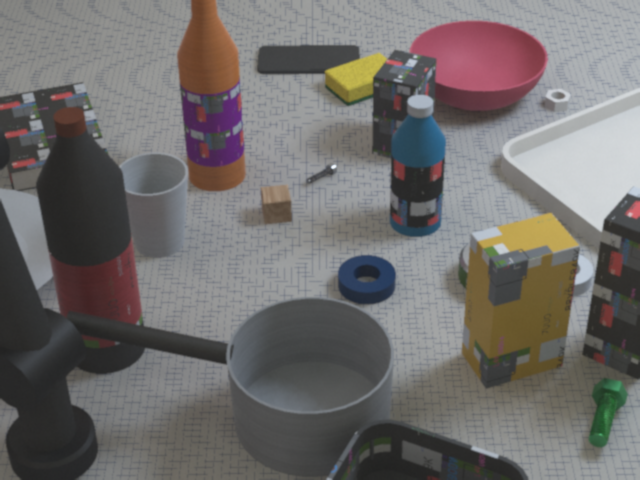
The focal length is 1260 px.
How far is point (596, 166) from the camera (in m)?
1.680
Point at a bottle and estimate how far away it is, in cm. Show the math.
Position in the image: (417, 171)
Endpoints: (391, 165), (444, 166)
Span in the image = √((444 - 391)² + (166 - 165)²) = 53 px
Real span ≈ 6.4 cm
Distance from the camera = focal length · real span / span in the image = 1260 · 6.4 / 53 = 152.2 cm
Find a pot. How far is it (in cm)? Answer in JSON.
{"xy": [288, 374], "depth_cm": 138.3}
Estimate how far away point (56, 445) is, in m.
1.258
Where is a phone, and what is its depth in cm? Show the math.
Position in the image: (304, 58)
Endpoints: (258, 59), (357, 59)
Span in the image = 357 - 258 = 99 px
Real span ≈ 14.9 cm
Distance from the camera = focal length · real span / span in the image = 1260 · 14.9 / 99 = 189.6 cm
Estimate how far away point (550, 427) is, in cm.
132.2
